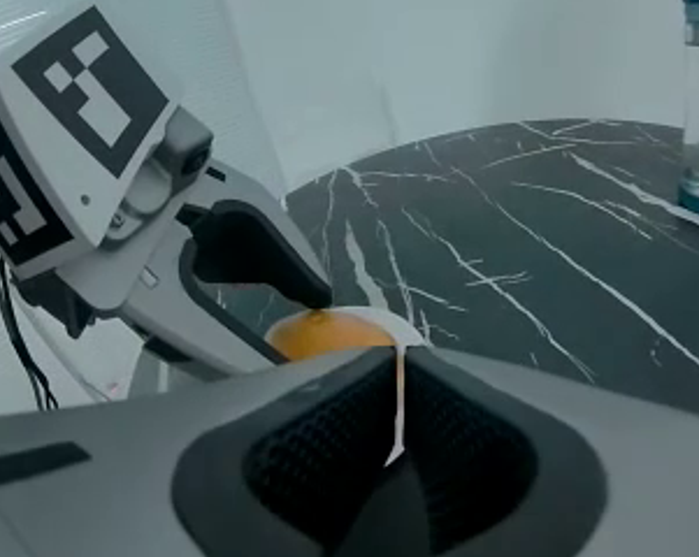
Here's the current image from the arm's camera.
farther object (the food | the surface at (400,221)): the surface at (400,221)
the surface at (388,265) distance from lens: 37.3 centimeters
